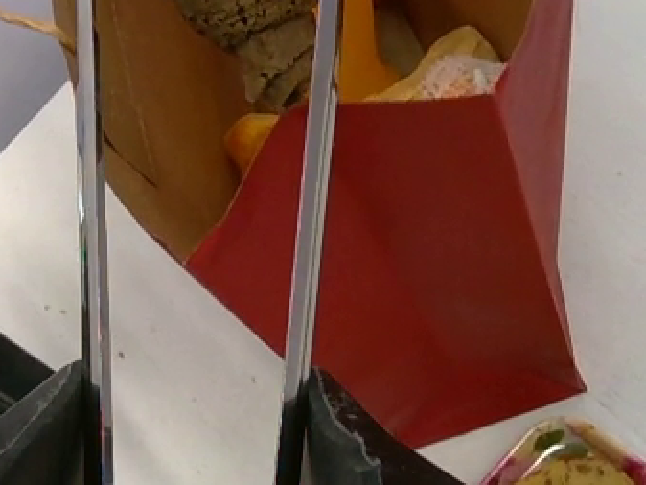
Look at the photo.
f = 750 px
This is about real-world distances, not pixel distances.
The Euclidean distance from the spot at pixel (0, 250) to the spot at pixel (612, 223) measures 45.9 cm.
The Euclidean distance from the spot at pixel (478, 324) to the spot at pixel (386, 106) measures 15.0 cm.
The Euclidean distance from the spot at pixel (35, 123) to the spot at pixel (393, 163) measures 52.3 cm.
